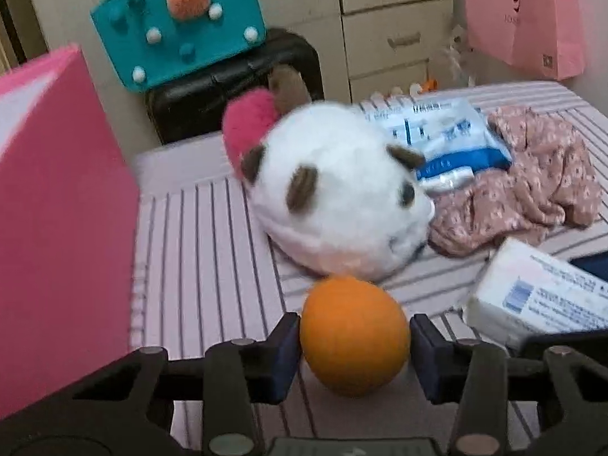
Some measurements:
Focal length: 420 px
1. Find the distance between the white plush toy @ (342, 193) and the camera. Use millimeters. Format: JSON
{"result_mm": 149}
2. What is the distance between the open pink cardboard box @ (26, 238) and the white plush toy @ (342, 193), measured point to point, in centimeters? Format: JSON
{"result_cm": 11.3}
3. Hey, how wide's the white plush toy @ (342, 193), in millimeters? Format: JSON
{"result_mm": 80}
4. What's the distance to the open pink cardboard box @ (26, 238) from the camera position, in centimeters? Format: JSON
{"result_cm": 10.9}
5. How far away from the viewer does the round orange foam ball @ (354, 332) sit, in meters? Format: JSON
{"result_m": 0.137}
